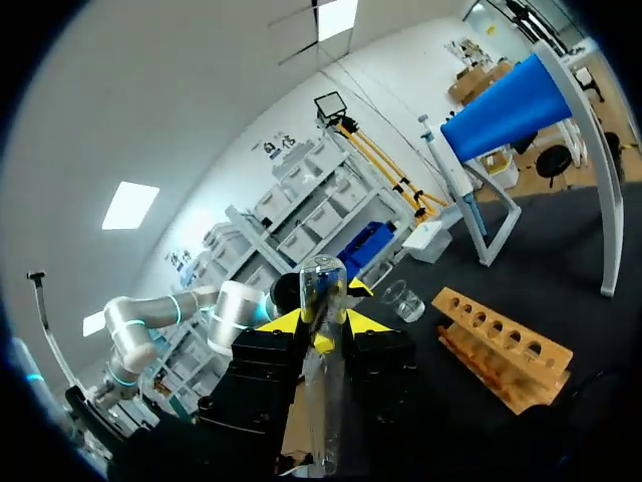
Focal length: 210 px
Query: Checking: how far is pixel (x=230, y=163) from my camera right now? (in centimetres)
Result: Approximately 236.3 centimetres.
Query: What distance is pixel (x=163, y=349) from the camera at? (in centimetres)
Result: Roughly 211.2 centimetres.
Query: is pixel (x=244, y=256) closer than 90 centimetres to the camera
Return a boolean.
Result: False
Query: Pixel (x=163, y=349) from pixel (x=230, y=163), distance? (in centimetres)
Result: My estimate is 292.2 centimetres.
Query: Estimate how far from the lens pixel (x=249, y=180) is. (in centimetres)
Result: It's about 237.1 centimetres away.
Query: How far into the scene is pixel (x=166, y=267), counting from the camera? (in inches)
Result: 95.6 inches from the camera.
